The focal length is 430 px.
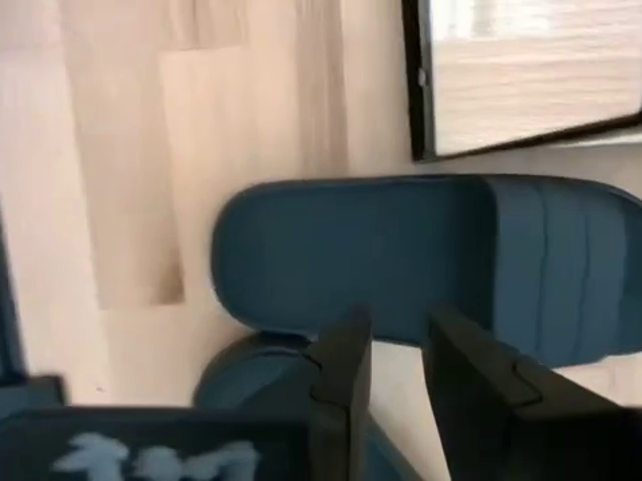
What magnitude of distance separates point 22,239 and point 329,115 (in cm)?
17.3

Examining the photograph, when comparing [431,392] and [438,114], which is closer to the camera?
[431,392]

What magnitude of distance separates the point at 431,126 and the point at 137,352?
0.20 metres

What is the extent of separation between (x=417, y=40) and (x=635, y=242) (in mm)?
149

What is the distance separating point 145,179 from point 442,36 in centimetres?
16.0

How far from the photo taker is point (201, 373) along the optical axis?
0.813ft

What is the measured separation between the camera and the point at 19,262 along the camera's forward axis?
0.778ft

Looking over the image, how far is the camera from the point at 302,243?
209mm

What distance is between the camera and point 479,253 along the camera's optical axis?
19.2 cm

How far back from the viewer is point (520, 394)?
0.192ft

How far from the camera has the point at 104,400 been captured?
0.25 m

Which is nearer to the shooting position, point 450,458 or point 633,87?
point 450,458

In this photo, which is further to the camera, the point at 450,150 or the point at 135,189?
the point at 135,189

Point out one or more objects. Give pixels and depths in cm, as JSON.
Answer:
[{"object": "black slides", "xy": [458, 267], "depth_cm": 19.8}]

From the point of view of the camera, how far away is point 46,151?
0.23m

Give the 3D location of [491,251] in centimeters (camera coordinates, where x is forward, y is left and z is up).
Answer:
(18.1, -7.4, -0.5)

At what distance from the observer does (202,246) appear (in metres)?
0.23

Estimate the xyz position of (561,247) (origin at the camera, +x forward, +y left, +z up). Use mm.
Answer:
(181, -105, -3)
